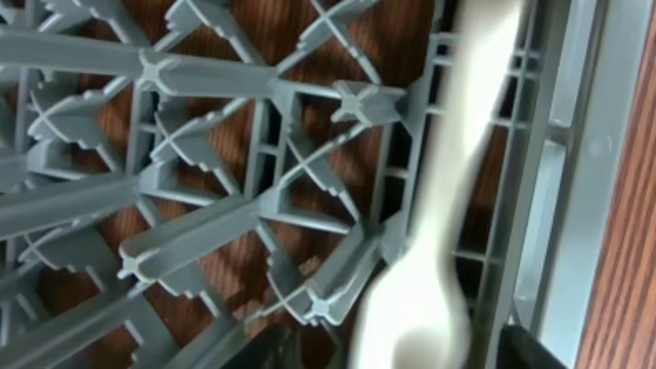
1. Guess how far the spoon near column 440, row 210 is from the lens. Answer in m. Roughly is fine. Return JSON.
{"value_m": 0.20}
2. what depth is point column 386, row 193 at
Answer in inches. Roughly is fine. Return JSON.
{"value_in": 8}
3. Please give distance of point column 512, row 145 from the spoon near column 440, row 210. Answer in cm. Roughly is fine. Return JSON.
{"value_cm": 4}
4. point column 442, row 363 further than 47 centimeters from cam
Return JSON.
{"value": false}
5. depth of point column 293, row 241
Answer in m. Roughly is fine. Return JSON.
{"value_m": 0.23}
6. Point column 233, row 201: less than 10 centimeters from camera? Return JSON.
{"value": false}
